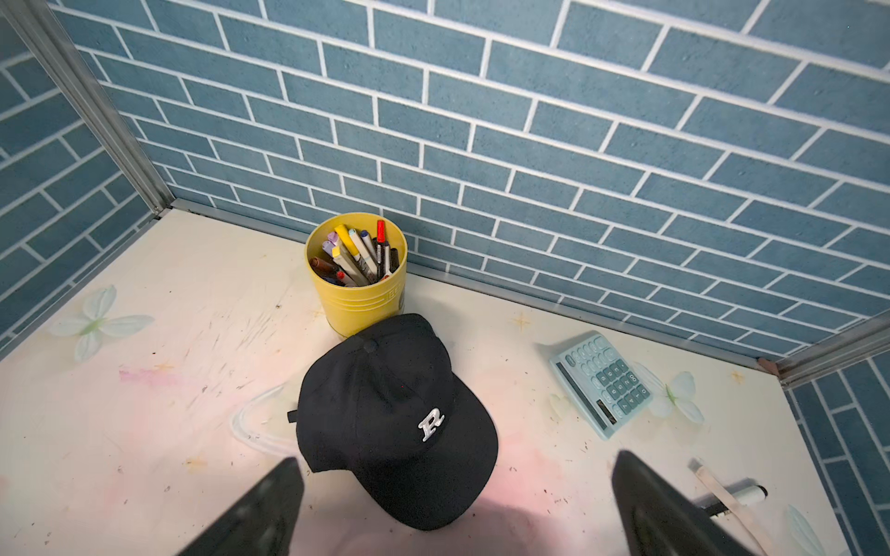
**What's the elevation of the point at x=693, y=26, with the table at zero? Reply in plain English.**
It's 15.2 inches up.

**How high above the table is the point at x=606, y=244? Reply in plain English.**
Its height is 5.6 inches.

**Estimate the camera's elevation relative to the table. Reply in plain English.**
The camera is at 17.6 inches.

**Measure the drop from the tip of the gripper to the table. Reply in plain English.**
I'd estimate 13.4 inches.

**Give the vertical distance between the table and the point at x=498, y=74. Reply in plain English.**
It's 12.3 inches up.

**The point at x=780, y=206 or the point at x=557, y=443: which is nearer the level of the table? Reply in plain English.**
The point at x=557, y=443 is lower.

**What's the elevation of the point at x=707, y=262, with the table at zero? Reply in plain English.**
It's 6.3 inches up.

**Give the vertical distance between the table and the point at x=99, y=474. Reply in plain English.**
Its height is 0.0 inches.

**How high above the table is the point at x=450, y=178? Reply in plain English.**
Its height is 7.0 inches.

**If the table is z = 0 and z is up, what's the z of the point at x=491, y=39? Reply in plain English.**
Its height is 13.4 inches.

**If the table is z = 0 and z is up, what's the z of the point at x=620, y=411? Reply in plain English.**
It's 0.9 inches up.

